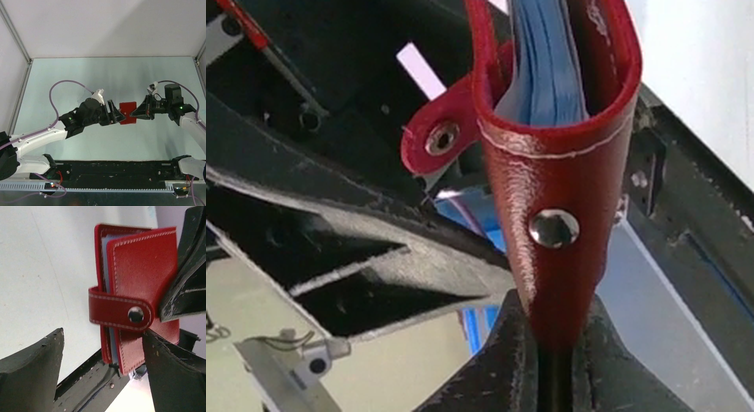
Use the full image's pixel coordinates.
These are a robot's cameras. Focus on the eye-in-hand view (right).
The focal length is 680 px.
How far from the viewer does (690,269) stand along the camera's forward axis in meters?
0.497

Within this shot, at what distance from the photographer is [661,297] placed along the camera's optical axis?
1.859ft

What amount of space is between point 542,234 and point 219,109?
125 mm

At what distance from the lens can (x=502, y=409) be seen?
0.266 ft

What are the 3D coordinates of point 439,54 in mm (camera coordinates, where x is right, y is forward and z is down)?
(-13, 231, -50)

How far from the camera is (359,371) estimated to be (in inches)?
58.53

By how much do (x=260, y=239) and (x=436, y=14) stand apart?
8.7 centimetres

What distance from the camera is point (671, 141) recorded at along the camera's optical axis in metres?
0.493

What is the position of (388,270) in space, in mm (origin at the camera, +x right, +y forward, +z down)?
(-25, 193, 18)

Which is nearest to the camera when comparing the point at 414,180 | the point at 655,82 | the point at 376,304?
the point at 376,304

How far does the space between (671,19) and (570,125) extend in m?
0.414

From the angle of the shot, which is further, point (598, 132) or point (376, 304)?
point (376, 304)

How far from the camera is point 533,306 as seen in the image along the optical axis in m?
0.105

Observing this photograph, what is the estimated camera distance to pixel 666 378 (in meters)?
0.595

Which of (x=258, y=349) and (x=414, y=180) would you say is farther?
(x=258, y=349)

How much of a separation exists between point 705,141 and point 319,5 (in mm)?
301

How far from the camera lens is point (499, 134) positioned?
85mm
